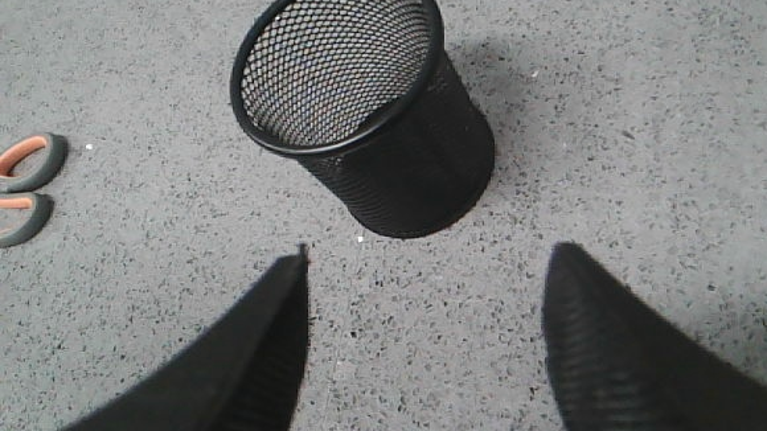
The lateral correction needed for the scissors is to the left.
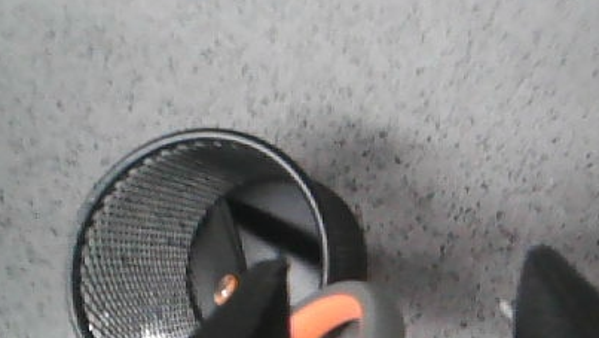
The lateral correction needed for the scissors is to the left.
